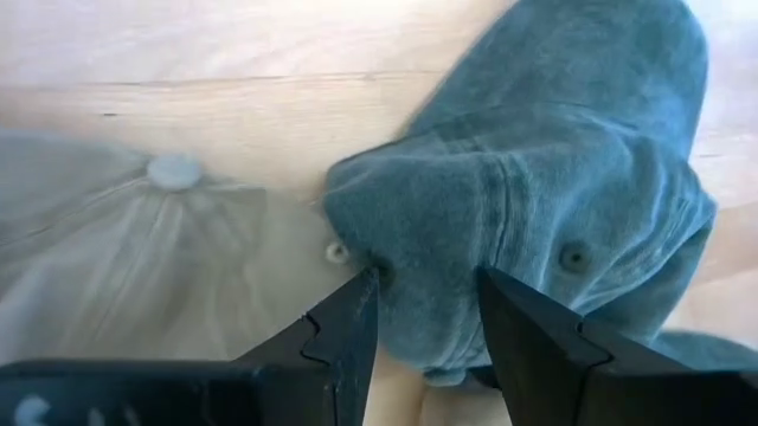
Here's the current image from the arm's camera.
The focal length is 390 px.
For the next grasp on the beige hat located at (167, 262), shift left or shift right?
left
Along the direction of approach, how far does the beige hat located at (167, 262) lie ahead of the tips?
1.0 inches
